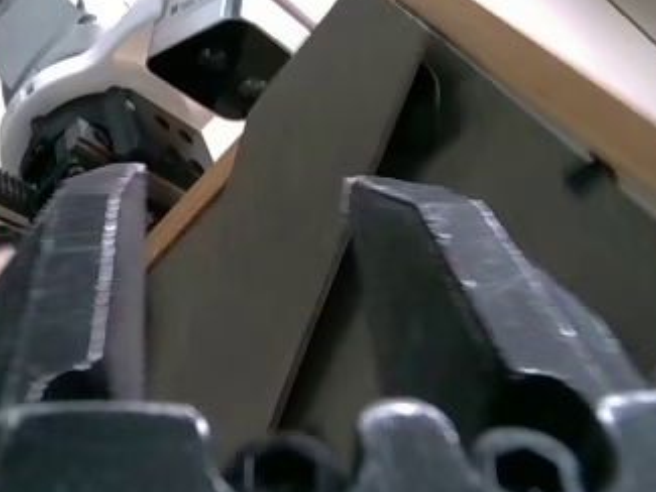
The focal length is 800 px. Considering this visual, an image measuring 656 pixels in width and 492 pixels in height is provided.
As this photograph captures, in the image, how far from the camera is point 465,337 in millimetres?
75

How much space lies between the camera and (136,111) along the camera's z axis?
0.245m

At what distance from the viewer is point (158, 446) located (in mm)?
61

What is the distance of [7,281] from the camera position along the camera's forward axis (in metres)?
0.072

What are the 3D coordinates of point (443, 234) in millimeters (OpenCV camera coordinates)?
(11, -1, 84)

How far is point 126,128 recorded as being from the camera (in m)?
0.242

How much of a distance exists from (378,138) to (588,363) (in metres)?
0.097

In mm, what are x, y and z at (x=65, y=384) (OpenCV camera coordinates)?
(-22, 12, 67)

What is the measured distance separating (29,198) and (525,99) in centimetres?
18.0

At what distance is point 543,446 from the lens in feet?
0.213

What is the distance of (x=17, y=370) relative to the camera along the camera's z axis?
0.218 ft

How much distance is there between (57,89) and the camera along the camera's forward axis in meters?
0.252

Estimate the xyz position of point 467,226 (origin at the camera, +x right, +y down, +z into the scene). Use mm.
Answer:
(14, -2, 85)

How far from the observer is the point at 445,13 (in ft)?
0.557
